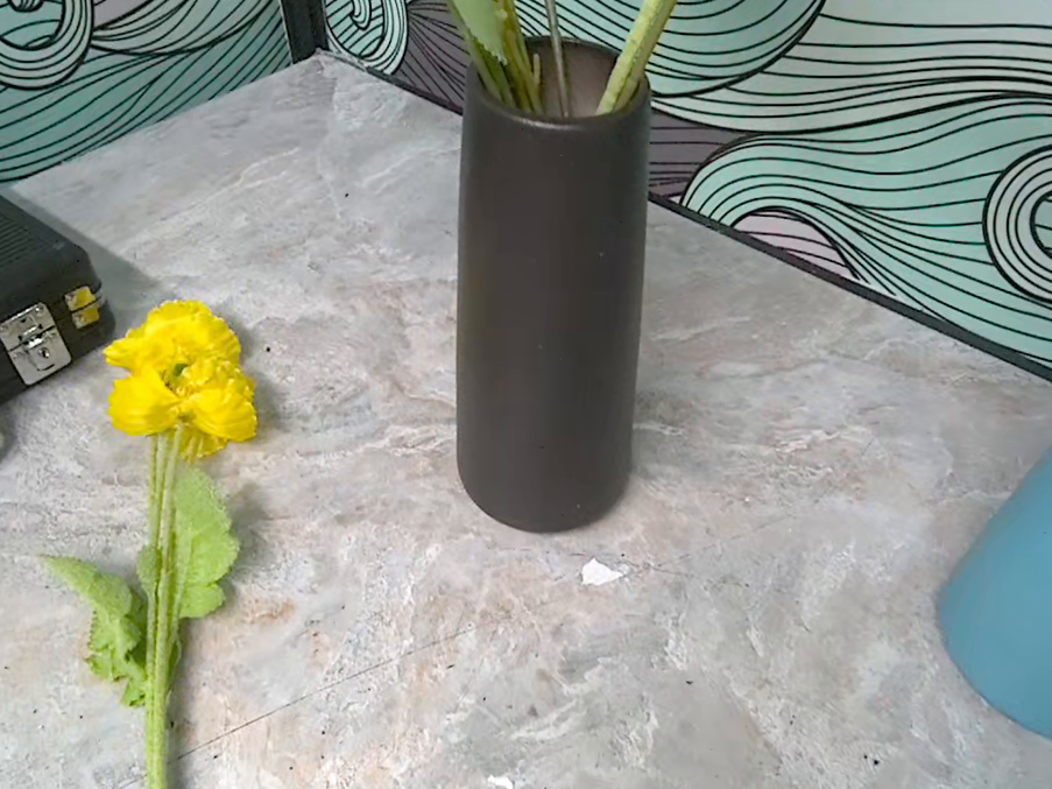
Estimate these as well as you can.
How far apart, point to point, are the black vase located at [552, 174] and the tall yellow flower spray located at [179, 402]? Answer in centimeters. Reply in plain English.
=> The distance from the black vase located at [552, 174] to the tall yellow flower spray located at [179, 402] is 25.3cm.
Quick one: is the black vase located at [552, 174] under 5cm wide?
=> nope
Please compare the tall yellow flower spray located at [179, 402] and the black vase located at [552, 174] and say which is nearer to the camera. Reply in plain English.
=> Of the tall yellow flower spray located at [179, 402] and the black vase located at [552, 174], the lower depth value goes to the black vase.
